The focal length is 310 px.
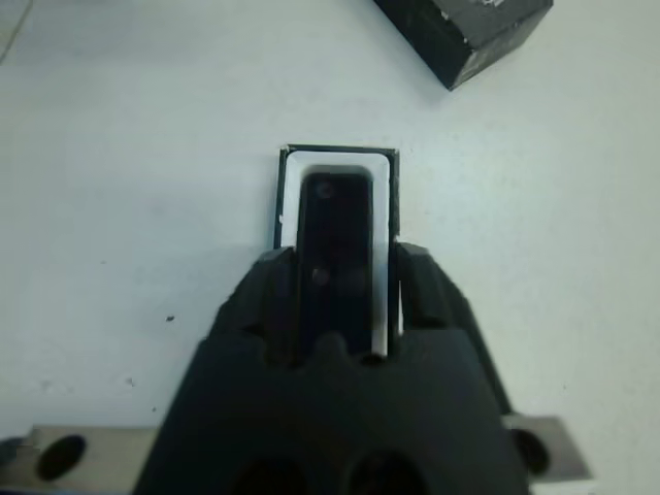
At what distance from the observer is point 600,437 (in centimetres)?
14.4

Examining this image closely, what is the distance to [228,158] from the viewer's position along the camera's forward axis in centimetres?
14.7

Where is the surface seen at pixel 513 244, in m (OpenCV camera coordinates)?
(0.086, -0.010, 0.153)

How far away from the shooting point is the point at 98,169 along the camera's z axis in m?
0.142

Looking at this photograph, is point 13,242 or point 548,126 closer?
point 13,242

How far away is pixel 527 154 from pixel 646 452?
0.532ft

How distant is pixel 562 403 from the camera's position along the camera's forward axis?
5.71 inches

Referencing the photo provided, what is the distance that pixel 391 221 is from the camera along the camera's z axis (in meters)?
0.122

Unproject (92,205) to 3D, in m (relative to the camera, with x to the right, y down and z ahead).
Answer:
(-0.114, -0.027, 0.140)

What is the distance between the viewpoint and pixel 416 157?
0.507 feet

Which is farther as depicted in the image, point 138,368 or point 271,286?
point 138,368

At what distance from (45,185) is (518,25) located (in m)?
0.232

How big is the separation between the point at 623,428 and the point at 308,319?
0.166m

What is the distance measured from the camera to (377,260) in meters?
0.119

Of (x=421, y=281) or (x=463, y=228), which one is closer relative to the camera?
(x=421, y=281)

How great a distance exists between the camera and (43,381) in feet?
0.421

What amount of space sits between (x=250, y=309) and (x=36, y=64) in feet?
0.609

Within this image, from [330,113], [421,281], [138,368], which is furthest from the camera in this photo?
[330,113]

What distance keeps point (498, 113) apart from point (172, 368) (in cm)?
20.3

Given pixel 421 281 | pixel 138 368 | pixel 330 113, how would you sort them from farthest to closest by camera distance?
1. pixel 330 113
2. pixel 138 368
3. pixel 421 281

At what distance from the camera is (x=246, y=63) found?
0.154 meters

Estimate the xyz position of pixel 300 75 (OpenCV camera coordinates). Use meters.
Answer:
(-0.020, -0.096, 0.156)

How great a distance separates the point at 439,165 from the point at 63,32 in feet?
0.674
